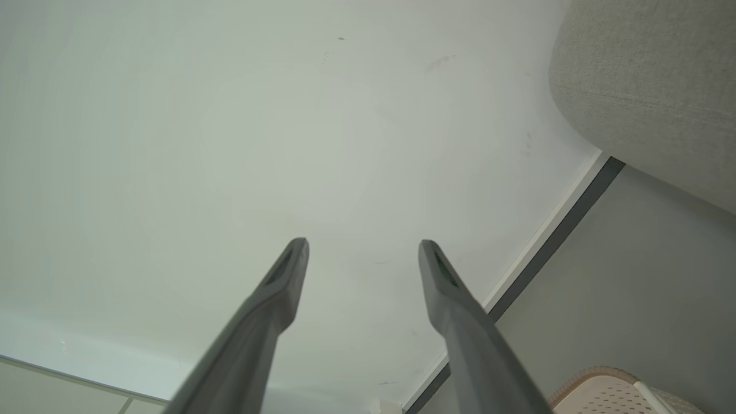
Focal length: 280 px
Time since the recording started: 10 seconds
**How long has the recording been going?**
It has been going for 10 seconds.

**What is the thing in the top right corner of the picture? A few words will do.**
A rounded, grey fabric-covered object

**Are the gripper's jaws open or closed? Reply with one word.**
Open

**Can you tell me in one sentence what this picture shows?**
Two grey gripper fingers reach over a plain, pale surface with a few faint marks, with a grey fabric-covered object at the upper right and part of a beige, perforated item at the lower right.

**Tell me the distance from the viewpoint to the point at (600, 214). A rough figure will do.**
approximately 57 centimeters

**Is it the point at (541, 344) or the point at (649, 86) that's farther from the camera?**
the point at (541, 344)

